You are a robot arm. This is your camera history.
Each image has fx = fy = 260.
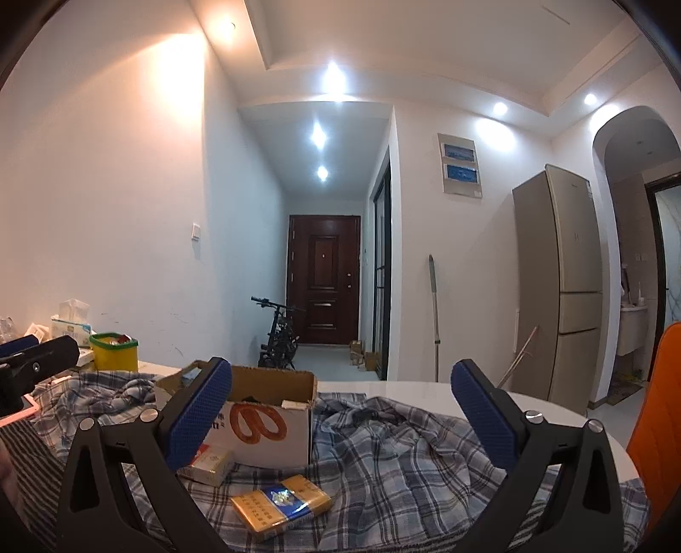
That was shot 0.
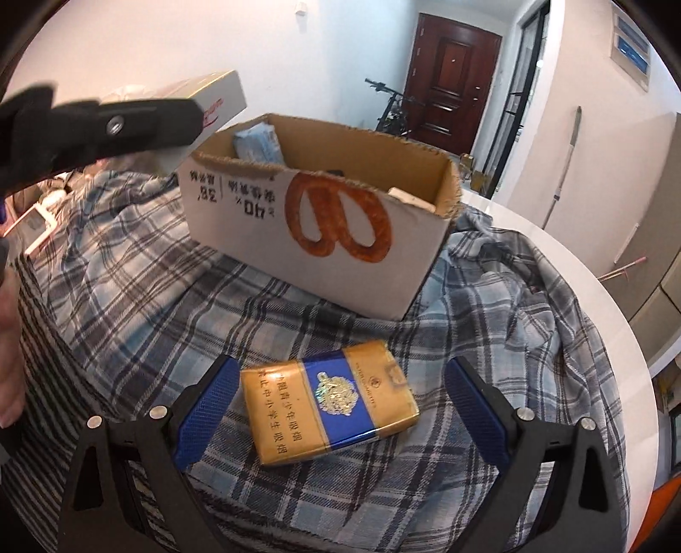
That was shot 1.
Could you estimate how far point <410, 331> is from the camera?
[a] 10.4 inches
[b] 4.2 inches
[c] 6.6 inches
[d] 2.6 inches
[c]

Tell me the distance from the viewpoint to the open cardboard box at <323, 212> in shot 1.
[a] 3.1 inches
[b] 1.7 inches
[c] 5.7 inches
[c]

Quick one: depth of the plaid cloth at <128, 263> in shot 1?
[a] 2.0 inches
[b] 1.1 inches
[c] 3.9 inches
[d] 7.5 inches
[d]

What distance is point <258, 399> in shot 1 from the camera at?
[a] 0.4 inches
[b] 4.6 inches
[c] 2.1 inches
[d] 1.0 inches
[b]

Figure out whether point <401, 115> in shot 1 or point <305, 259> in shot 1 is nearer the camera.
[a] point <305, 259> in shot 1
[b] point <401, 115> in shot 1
[a]

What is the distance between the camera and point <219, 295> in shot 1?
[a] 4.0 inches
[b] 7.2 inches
[b]

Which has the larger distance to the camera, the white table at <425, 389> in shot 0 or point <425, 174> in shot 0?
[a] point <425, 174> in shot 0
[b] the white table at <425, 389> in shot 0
[a]

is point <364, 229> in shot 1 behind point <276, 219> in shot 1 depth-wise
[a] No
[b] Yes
[a]

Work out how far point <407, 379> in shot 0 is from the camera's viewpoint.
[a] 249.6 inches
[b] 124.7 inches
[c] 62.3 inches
[c]

